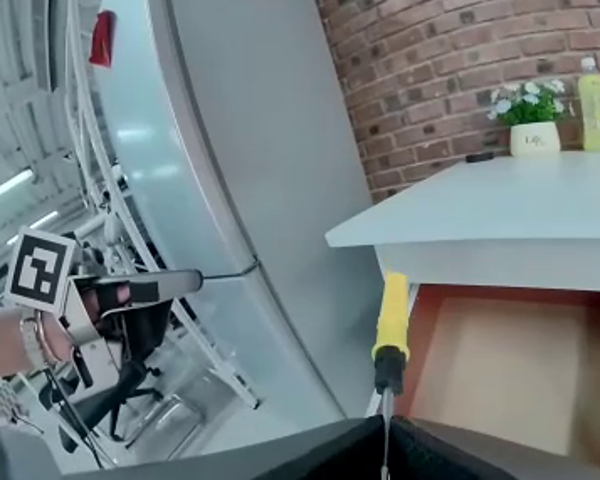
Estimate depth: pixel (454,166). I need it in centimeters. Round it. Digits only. 57
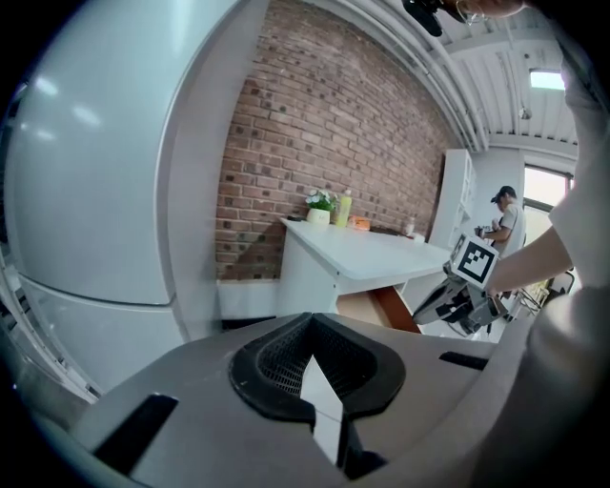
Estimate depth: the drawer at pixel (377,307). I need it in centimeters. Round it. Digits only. 51
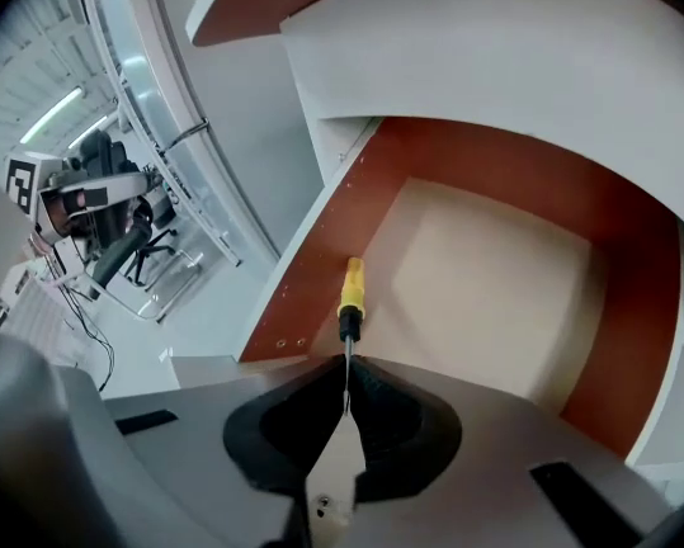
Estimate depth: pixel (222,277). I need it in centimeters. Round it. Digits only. 102
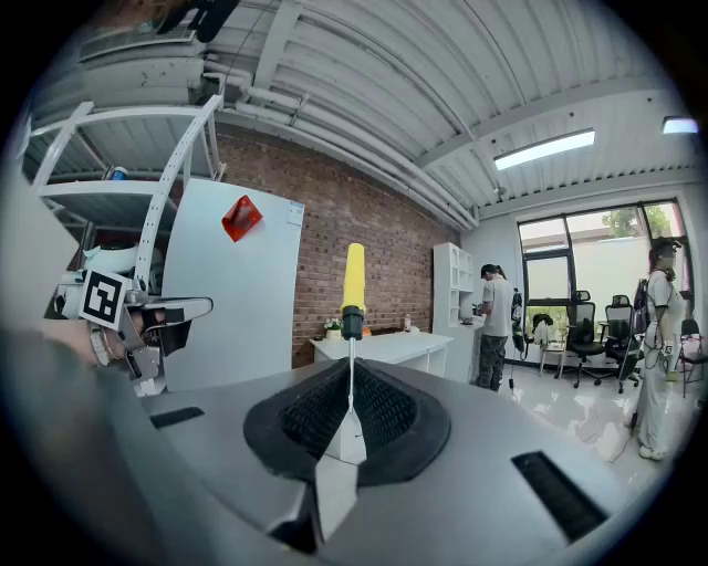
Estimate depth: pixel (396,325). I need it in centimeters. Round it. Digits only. 188
